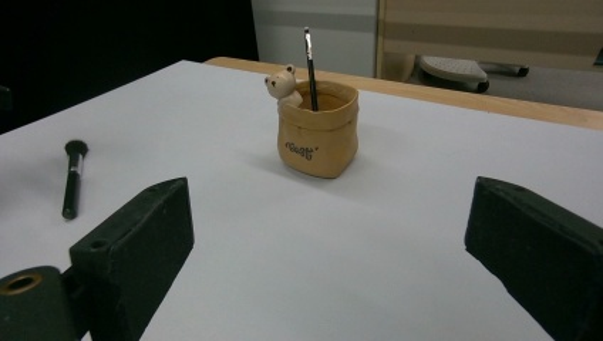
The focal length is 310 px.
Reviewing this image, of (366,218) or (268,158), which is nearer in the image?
(366,218)

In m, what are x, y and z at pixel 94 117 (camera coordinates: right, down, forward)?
(-0.328, -0.085, 0.488)

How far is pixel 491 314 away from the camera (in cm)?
19.4

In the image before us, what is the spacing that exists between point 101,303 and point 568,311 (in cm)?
9.7

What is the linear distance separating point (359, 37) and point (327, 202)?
54.78 inches

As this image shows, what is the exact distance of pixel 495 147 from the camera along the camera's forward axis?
33.1 centimetres

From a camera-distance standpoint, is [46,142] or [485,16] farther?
[485,16]

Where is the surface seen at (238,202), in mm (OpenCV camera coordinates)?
(-60, 31, 300)

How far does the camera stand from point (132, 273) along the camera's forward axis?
6.5cm

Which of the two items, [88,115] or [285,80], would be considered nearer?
[285,80]

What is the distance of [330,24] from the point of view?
4.970ft

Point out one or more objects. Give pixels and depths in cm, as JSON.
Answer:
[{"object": "thin dark stick", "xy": [309, 66], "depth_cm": 31.9}]

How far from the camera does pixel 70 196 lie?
31.8 centimetres

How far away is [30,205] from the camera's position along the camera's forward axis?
32.6 cm

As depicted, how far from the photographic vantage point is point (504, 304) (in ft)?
0.648

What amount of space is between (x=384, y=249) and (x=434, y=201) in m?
0.074

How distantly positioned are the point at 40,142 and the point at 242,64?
399mm

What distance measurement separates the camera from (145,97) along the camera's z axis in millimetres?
533
